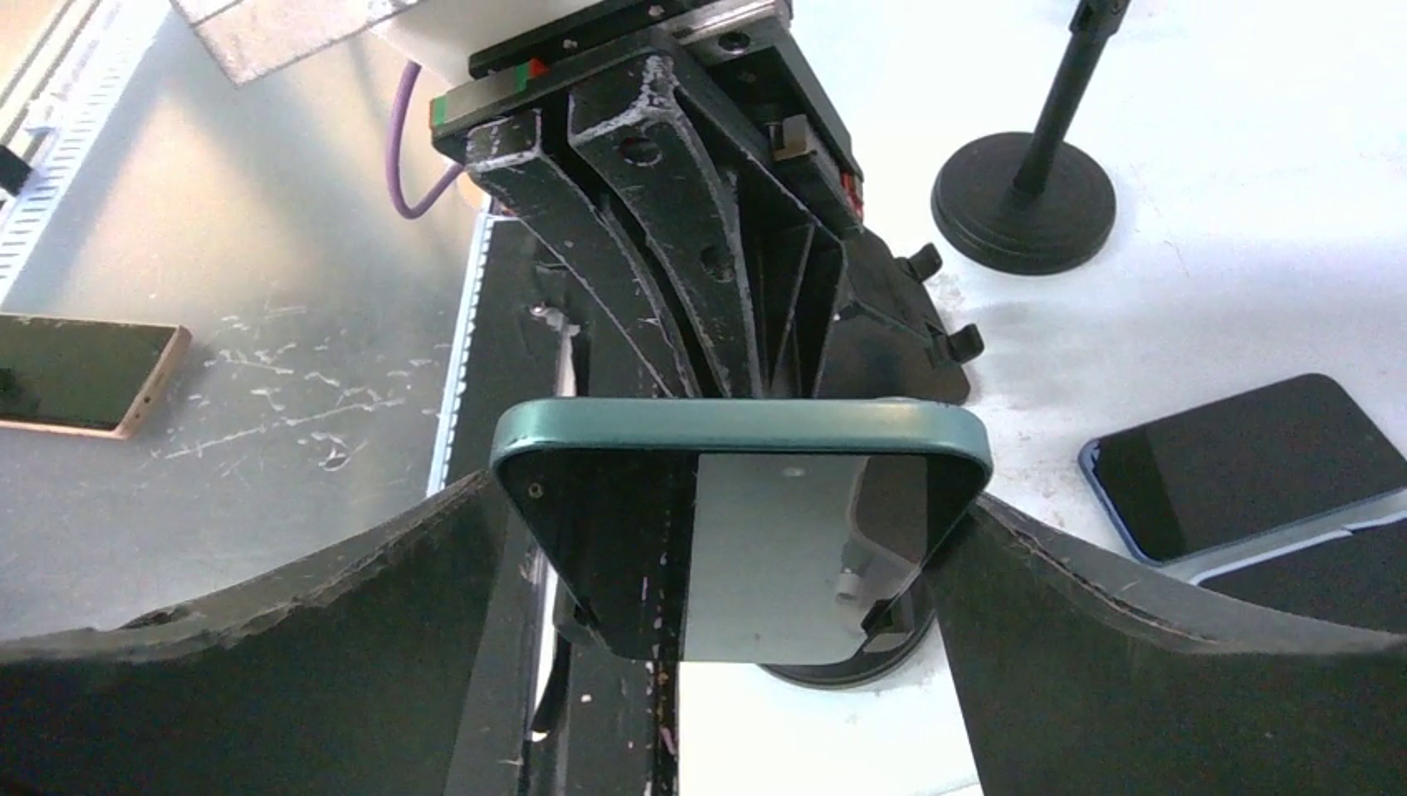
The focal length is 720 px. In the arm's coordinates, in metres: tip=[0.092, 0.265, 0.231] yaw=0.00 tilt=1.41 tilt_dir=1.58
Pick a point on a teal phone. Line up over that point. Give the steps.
Teal phone: pixel (740, 521)
Spot straight below the gripper: (749, 670)
Gap right in the picture ≈ 0.008 m
Gap up in the picture ≈ -0.019 m, ignoring height (the point only appears above the landing spot because of the viewpoint)
Picture right, in the arm's axes = (cos(yaw), sin(yaw)) = (cos(0.00), sin(0.00)) = (1.000, 0.000)
Picture up, in the arm's axes = (-sin(yaw), cos(yaw)) = (0.000, 1.000)
Move = gap right · picture right + gap up · picture up = 0.008 · (1.000, 0.000) + (-0.019) · (0.000, 1.000) = (0.008, -0.019) m
Target = tip + move = (0.092, 0.265) + (0.008, -0.019) = (0.100, 0.246) m
Distance to move = √(0.008² + (-0.019)²) = 0.021 m
Lined up before moving (within 0.02 m)? 0.021 ≥ 0.02, so no
